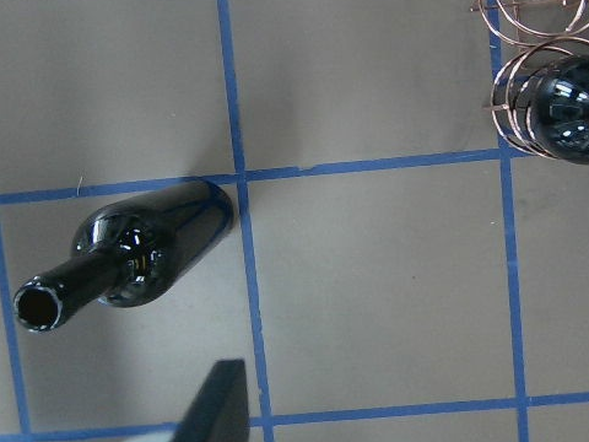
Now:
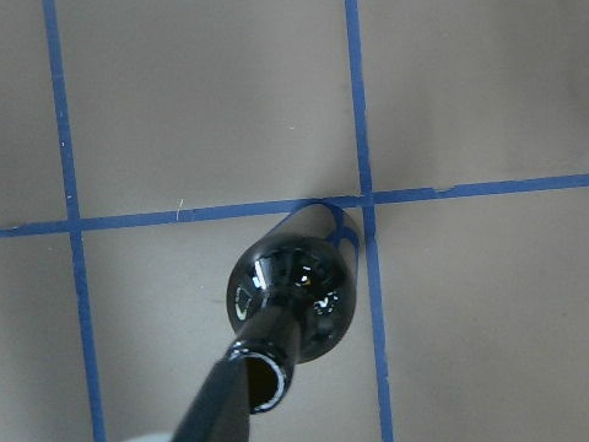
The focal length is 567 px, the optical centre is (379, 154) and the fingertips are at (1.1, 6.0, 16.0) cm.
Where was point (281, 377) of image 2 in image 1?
[60, 307]
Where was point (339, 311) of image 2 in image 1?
[162, 265]
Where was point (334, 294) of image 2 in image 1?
[158, 252]
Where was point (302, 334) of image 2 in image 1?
[117, 279]
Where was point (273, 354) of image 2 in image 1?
[60, 286]
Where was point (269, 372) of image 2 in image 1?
[51, 302]
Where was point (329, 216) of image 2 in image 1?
[197, 191]
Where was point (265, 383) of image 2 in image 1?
[46, 310]
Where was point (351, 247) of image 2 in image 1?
[218, 217]
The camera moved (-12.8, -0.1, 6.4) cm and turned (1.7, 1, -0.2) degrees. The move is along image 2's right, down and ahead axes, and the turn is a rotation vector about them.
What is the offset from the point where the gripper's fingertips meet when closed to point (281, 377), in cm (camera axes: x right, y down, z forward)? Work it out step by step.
Match in image 1: (60, 307)
Lens distortion: small
With the camera's turn undone = (60, 307) rotated by (-1.7, -1, 0.2) degrees = (43, 326)
Shift in x = 43 - 281 = -238 px
Pixels from centre = 43 - 379 = -336 px
Depth = (focal length × move right - pixels from centre × move ahead) / shift = (567 × (-12.8) - (-336) × 6.4) / (-238) = (-7257.6 - (-2150.4)) / (-238) = -5107.2 / (-238) = 21.5 cm
Right of the camera = (x - centre x) × depth / focal length = (281 - 379) × 21.5 / 567 = -3.7 cm
Down from the camera = (y - centre y) × depth / focal length = (377 - 154) × 21.5 / 567 = 8.5 cm
From the fingertips = (right, down, depth) - fingertips = (-3.7, 8.5, 21.5) - (1.1, 6.0, 16.0) = (-4.8, 2.5, 5.5) cm
Between the fingers? no
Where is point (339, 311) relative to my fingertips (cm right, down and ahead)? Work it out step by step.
Match in image 1: (162, 265)
Lens distortion: small
With the camera's turn undone = (162, 265) rotated by (-1.7, -1, 0.2) degrees = (149, 283)
Shift in x = 149 - 339 = -190 px
Pixels from centre = 149 - 379 = -230 px
Depth = (focal length × move right - pixels from centre × move ahead) / shift = (567 × (-12.8) - (-230) × 6.4) / (-190) = (-7257.6 - (-1472)) / (-190) = -5785.6 / (-190) = 30.5 cm
Right of the camera = (x - centre x) × depth / focal length = (339 - 379) × 30.5 / 567 = -2.2 cm
Down from the camera = (y - centre y) × depth / focal length = (311 - 154) × 30.5 / 567 = 8.4 cm
From the fingertips = (right, down, depth) - fingertips = (-2.2, 8.4, 30.5) - (1.1, 6.0, 16.0) = (-3.3, 2.4, 14.5) cm
Between the fingers? no
